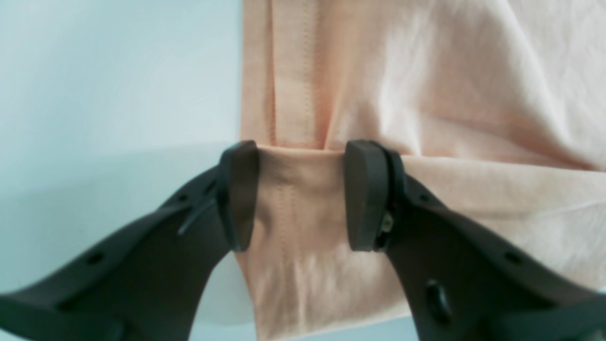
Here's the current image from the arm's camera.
1. How far away from the viewer does point column 201, row 253 sit? In cm, please. Roughly is fine. Don't use digits.
eight centimetres
2. Can you estimate how far point column 50, row 173 is from point column 77, row 230? In cm, please. Roughly is fine. Don't use digits.
three centimetres
3. Guess how far point column 77, row 230 is from the lens. In cm, please. Roughly is fine. Don't use digits.
twelve centimetres
4. Looking at this photo, what's the depth of point column 50, row 173? In cm, please. Roughly is fine. Don't use digits.
eleven centimetres
5. Depth of point column 100, row 87 from the viewer? In cm, please. Roughly is fine. Don't use digits.
eleven centimetres
6. What's the distance between point column 102, row 171 and point column 201, row 253? In cm, please. Roughly is fine. Don't use digits.
seven centimetres
